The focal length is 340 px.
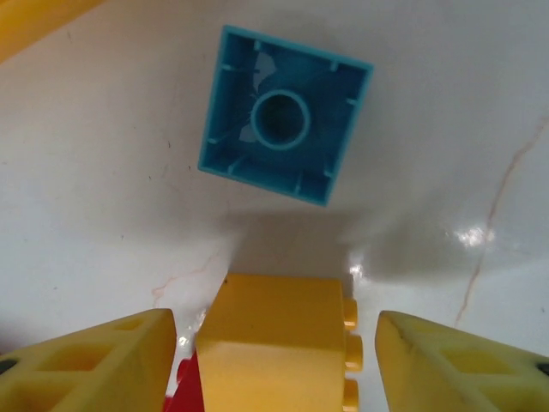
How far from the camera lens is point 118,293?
0.125 meters

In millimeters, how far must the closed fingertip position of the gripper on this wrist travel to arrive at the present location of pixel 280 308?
5

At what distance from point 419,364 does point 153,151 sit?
0.293 ft

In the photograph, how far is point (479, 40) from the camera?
0.265 ft

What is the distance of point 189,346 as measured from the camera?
12.9 cm

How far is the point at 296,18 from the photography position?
84 millimetres

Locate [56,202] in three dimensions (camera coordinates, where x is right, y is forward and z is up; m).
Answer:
(-0.074, 0.114, 0.001)

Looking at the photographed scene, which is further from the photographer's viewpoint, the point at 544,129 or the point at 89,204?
the point at 89,204

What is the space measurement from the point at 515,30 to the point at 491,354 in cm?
7.4

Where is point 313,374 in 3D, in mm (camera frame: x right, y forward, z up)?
(10, 85, -43)

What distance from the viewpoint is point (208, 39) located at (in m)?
0.089

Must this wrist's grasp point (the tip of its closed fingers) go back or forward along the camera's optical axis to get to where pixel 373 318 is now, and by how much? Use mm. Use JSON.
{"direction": "forward", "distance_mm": 19}

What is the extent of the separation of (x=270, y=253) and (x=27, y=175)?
86mm

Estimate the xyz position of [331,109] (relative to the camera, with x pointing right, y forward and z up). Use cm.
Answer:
(1.5, 8.5, 2.4)

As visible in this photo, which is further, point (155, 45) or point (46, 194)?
point (46, 194)

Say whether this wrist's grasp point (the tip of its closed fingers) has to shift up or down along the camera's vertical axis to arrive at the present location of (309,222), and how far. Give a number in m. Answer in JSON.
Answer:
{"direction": "up", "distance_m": 0.028}

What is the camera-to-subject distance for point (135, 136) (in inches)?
4.01

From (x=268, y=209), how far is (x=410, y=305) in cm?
5.6

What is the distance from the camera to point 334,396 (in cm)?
8.7

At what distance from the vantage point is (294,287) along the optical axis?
0.106 metres

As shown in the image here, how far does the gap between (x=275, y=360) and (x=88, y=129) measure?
87mm

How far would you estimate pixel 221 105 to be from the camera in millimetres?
76

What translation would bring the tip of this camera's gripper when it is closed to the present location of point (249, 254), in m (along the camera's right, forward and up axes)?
(-0.009, 0.017, 0.018)

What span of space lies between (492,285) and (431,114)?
0.057 meters

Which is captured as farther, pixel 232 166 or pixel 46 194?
pixel 46 194
